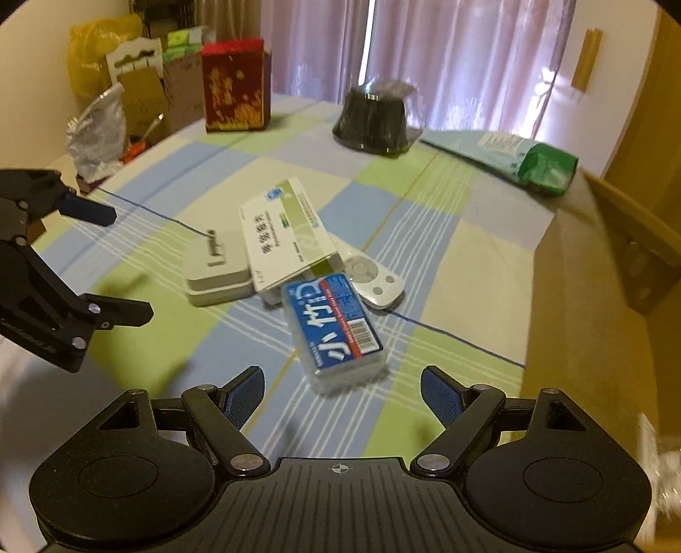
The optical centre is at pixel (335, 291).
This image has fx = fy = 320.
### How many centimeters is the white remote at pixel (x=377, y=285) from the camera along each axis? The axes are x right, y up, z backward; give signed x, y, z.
(3.2, 0.8, -26.1)

